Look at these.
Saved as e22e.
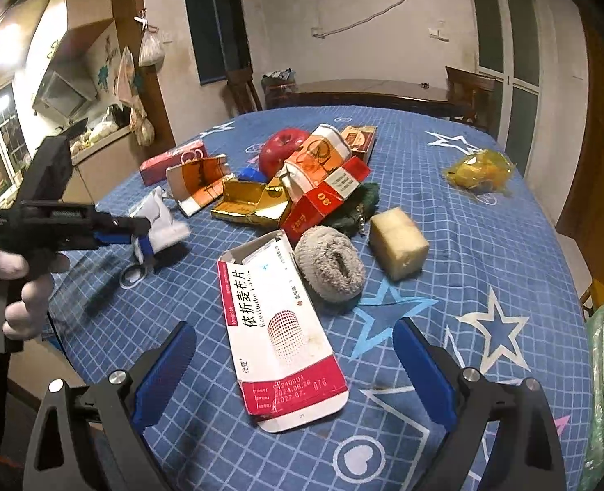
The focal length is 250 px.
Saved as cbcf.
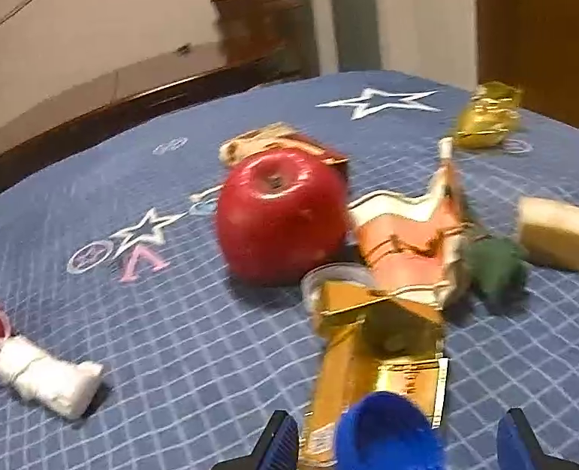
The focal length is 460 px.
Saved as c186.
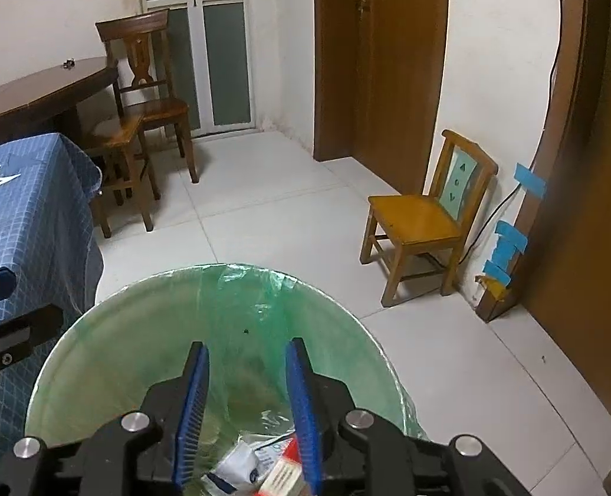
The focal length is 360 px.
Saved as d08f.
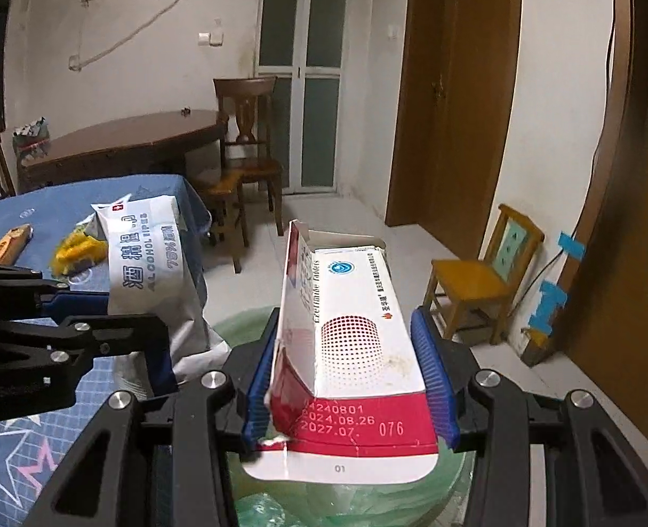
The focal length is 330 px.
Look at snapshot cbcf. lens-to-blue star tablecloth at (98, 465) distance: 16.5cm
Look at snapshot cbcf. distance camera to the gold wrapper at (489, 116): 37.0cm
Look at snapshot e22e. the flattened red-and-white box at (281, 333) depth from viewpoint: 14.3cm
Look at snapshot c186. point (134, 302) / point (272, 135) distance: 226.3cm
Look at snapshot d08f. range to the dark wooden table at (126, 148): 94.7cm
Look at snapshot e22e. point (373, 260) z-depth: 19.3cm
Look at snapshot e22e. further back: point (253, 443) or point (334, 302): point (334, 302)
